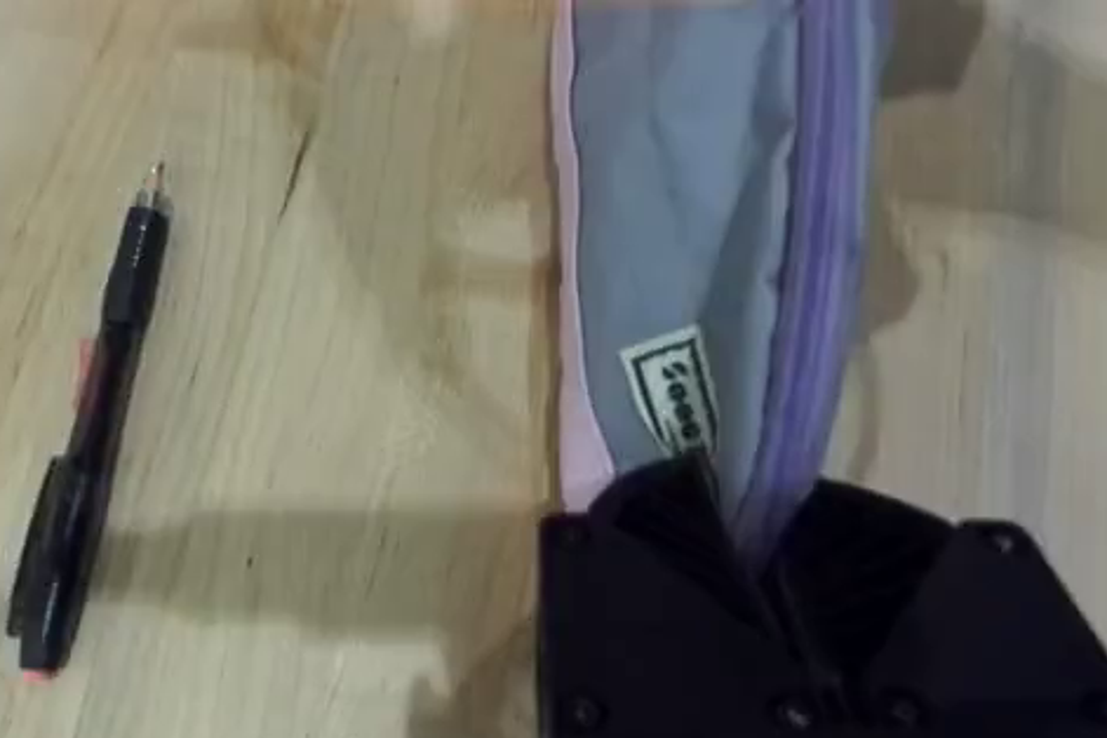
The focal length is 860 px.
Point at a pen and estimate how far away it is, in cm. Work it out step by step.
Location: (64, 532)
Edges: (30, 676), (143, 181)
Apparent span = √((143 − 30)² + (676 − 181)²) = 508 px
Real span ≈ 14.1 cm
Depth = focal length × real span ÷ apparent span = 860 × 14.1 ÷ 508 = 23.9 cm
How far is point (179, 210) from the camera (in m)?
0.253
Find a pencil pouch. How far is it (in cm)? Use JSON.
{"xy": [696, 212], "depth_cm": 19.3}
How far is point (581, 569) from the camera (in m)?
0.154
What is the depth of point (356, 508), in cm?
24.1
